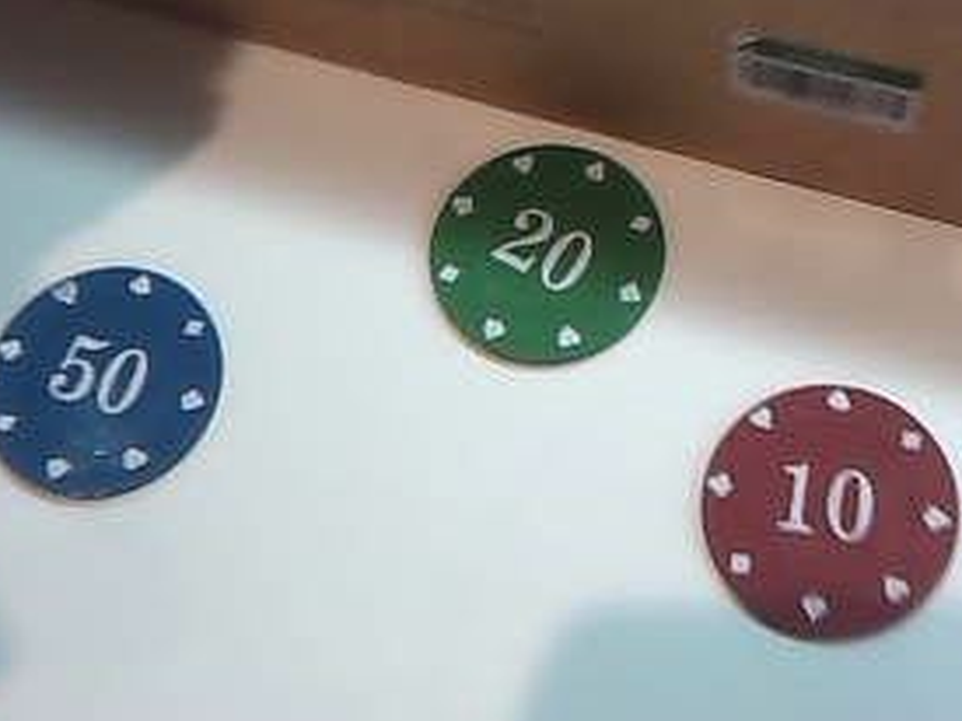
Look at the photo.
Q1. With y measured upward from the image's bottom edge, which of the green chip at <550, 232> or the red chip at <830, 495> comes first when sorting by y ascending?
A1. the red chip

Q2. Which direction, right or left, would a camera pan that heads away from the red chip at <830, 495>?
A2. left

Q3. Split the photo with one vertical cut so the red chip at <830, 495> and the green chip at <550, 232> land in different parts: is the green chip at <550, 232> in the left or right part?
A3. left

